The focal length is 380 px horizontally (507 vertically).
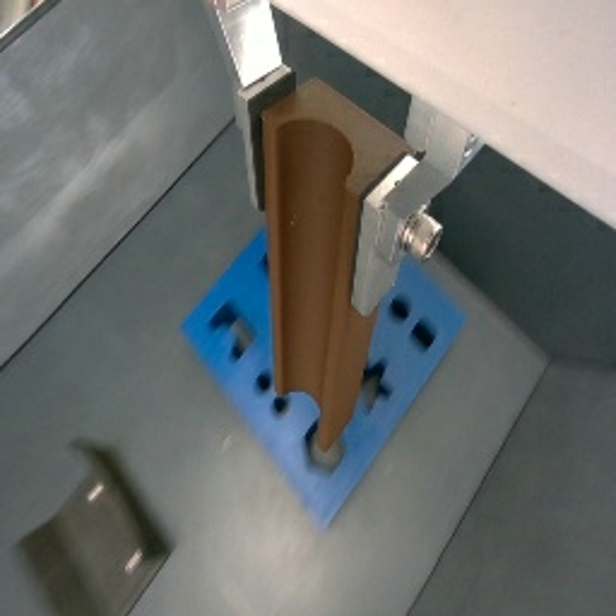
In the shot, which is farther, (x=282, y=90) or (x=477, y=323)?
(x=477, y=323)

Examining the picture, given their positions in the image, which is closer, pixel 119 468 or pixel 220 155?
pixel 119 468

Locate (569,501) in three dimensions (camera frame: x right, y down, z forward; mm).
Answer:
(247, 134, 343)

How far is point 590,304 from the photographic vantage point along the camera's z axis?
0.37 m

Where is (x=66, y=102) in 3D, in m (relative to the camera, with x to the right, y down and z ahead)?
(-0.298, -0.196, 0.472)

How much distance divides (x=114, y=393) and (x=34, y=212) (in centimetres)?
20.1

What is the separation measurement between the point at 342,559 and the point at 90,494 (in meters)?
0.29

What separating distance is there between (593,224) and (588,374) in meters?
0.13

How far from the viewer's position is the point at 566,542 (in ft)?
1.07

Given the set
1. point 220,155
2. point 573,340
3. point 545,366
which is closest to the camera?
point 573,340

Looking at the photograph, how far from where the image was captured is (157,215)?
534 mm

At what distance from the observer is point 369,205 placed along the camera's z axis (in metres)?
0.11

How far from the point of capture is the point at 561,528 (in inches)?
13.21

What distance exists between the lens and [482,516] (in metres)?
0.39

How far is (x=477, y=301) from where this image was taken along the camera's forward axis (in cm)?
46.6

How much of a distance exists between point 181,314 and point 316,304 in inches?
13.61

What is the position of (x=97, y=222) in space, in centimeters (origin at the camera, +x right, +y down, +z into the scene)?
(-27.5, -8.7, 50.4)

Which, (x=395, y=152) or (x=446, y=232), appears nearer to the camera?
(x=395, y=152)

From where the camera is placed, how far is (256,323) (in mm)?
425

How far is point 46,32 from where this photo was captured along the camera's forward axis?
0.46 meters

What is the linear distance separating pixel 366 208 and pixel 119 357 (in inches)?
17.75

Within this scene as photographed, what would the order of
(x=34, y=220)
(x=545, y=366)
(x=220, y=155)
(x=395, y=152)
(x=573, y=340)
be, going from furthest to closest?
(x=220, y=155) > (x=34, y=220) > (x=545, y=366) > (x=573, y=340) > (x=395, y=152)

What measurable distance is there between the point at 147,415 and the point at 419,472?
1.060 ft
